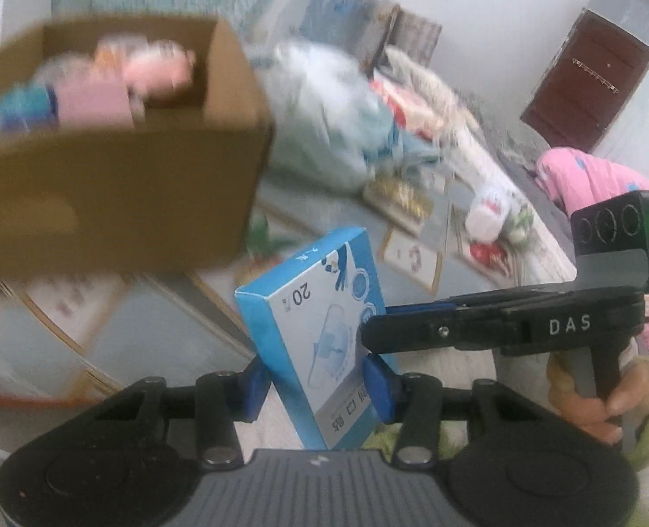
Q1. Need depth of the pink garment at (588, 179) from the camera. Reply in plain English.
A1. 24.8 inches or so.

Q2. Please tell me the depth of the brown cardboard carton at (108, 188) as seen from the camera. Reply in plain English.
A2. Looks like 5.5 inches.

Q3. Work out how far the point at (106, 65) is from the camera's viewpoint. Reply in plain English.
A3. About 11.9 inches.

